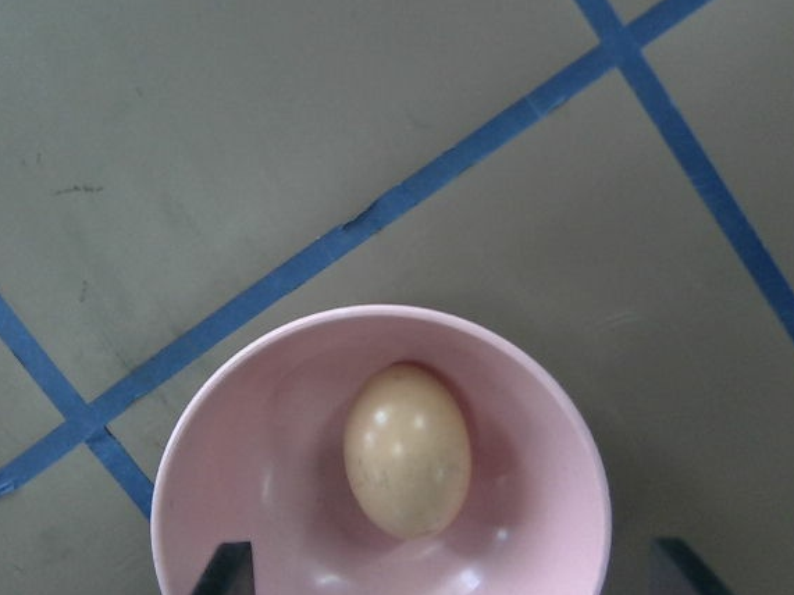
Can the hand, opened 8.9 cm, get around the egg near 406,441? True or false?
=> true
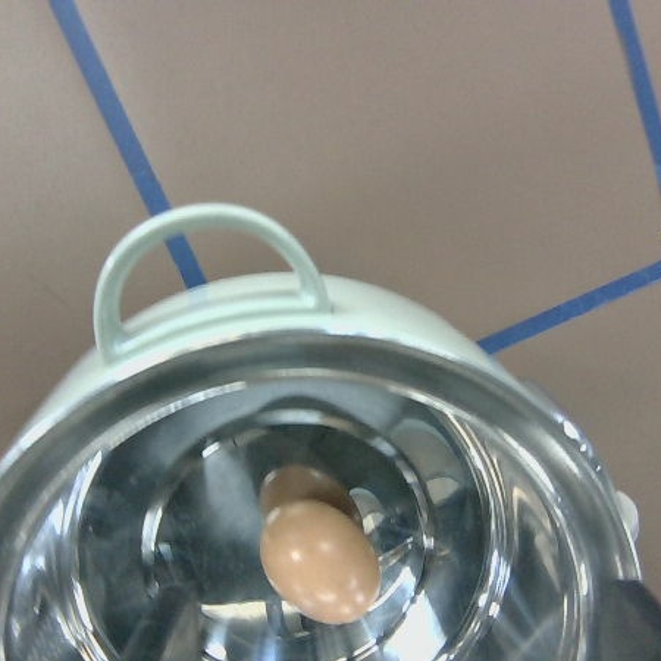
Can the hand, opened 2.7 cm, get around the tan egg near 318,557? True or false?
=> false
